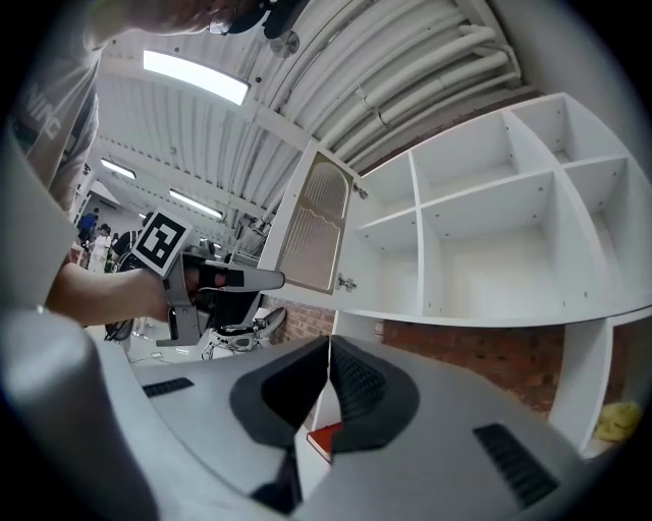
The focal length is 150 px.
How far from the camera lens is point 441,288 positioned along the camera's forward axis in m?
0.448

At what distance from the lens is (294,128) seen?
1264 millimetres

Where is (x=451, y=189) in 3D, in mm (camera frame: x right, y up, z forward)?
(542, 309, 536)

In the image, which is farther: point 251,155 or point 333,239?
point 251,155

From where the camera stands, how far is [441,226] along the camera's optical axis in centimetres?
44.3

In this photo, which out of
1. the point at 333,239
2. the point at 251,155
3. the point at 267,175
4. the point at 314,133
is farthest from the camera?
the point at 267,175

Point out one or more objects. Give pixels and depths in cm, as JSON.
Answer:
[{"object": "door", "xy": [316, 224], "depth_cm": 51.7}]

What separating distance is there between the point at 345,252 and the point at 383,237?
0.172 m

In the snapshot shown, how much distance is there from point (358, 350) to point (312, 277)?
0.401 metres

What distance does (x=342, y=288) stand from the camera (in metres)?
0.540

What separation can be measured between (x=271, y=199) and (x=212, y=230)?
334.5 centimetres

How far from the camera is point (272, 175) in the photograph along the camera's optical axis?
2.025 metres

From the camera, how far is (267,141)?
1.490 metres

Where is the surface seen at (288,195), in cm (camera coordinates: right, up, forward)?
(-12.7, 20.7, 46.7)

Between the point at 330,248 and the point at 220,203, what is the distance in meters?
3.250

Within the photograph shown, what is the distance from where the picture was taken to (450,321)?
0.840 feet

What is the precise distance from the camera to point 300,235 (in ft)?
1.554
